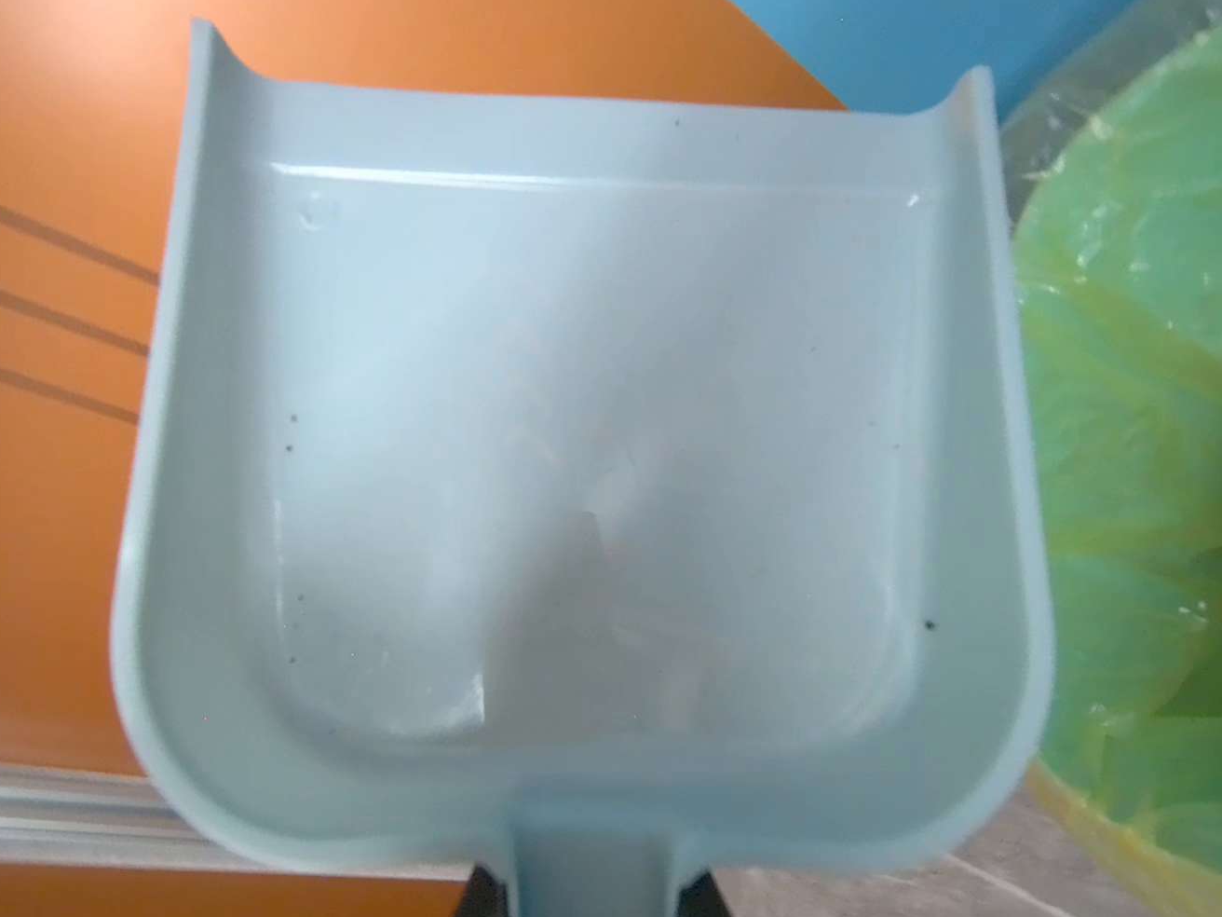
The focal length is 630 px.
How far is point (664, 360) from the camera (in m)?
0.12
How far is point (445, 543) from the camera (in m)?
0.11
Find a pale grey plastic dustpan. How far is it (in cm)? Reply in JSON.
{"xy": [584, 574], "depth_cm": 11.0}
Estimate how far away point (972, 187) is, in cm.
10.9
